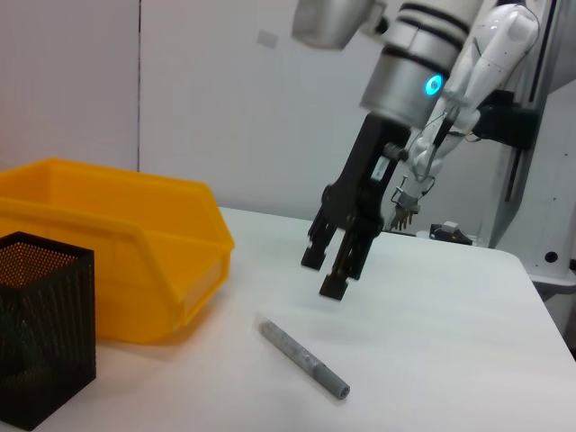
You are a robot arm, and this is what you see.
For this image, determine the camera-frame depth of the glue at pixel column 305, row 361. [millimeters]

469

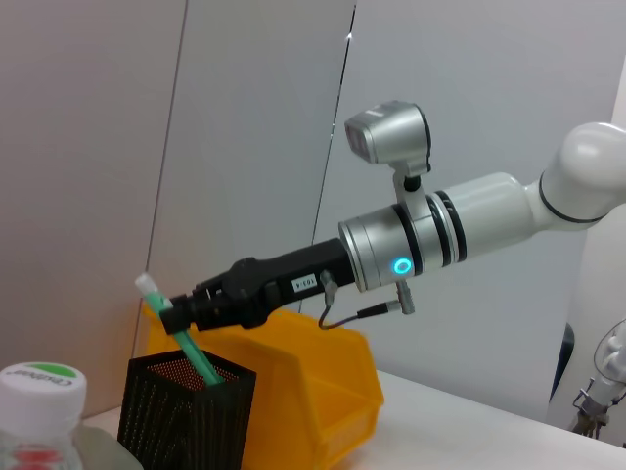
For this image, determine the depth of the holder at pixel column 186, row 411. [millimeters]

419

